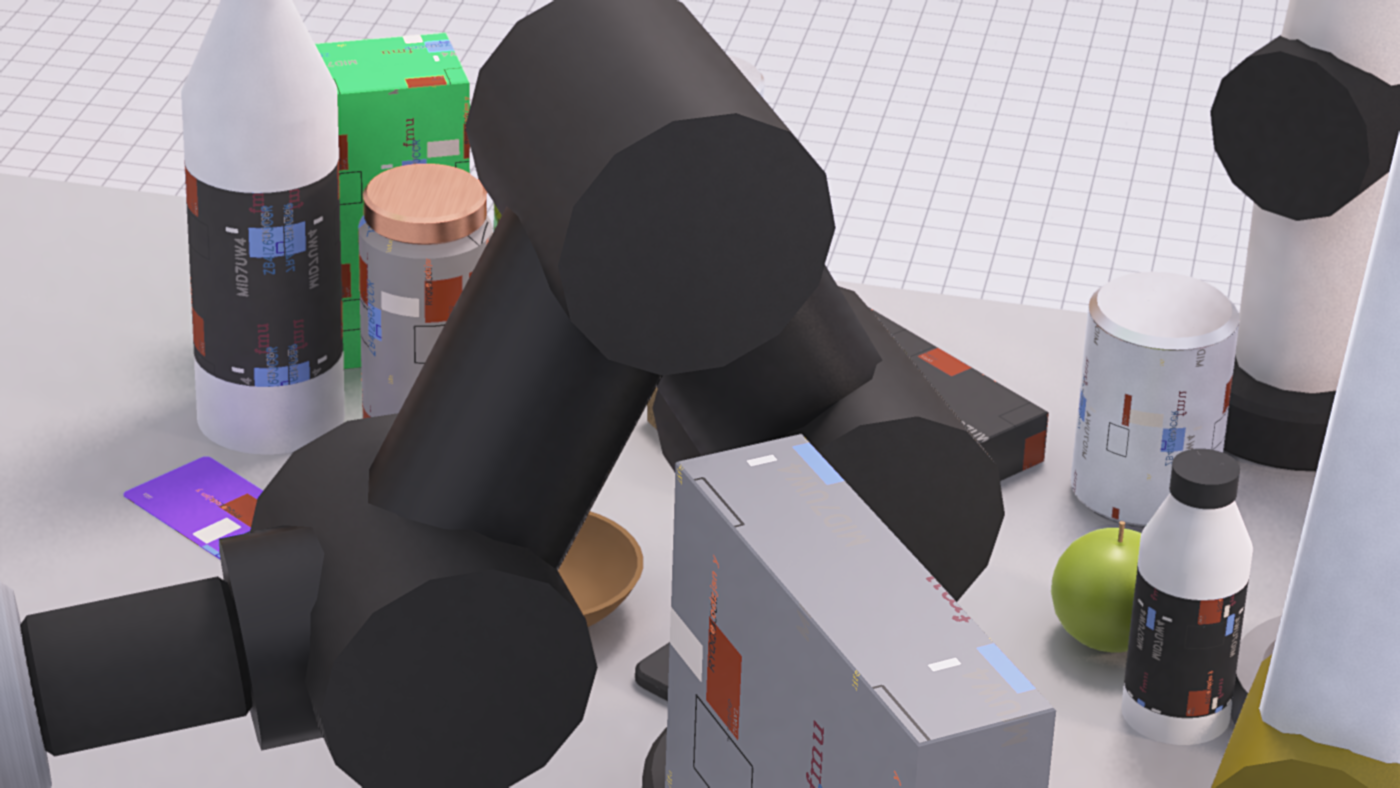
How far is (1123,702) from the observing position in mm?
1611

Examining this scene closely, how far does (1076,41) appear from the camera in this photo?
4.046 meters

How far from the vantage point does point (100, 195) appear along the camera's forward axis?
201.7cm

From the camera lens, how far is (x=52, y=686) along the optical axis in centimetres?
131.0

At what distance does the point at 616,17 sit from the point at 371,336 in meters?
0.440

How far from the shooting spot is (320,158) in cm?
171.5

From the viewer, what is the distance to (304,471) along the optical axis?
136.5cm

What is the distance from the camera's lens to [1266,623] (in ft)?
5.376

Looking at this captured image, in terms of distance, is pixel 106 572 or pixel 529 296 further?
pixel 106 572

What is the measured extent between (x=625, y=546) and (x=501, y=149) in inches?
15.43

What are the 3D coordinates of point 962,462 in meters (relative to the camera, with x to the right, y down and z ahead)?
(0.103, 0.027, 1.378)

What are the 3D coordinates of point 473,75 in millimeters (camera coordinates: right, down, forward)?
(-253, -356, 3920)

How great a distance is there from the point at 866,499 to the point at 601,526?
0.340 meters

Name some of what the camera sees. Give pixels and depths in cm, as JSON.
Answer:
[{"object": "card", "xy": [200, 502], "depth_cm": 174.2}, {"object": "bottle", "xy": [1189, 605], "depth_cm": 155.6}]

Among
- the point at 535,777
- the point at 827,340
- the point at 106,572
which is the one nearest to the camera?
the point at 827,340

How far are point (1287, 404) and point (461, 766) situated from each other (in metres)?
0.615

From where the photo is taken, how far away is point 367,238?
1.708 meters

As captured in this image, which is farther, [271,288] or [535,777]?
[271,288]
